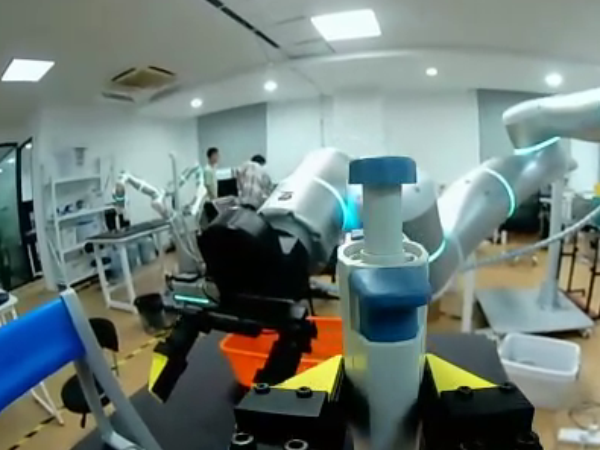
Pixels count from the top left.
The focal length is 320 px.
1. camera to the surface at (170, 309) distance pls
The depth is 2.76 m.
2. From the surface at (420, 199), how far is the surface at (275, 306)?
It comes to 0.19 m.
3. How far off is the surface at (420, 199) from whoever took this picture?
Roughly 0.33 m from the viewpoint.
4. The surface at (263, 78) or the surface at (269, 107): which one is nearer the camera?
Closer: the surface at (263, 78)
5. The surface at (275, 306) is it farther from camera than the surface at (336, 122)? Write 1 for yes and 0 for no.
0
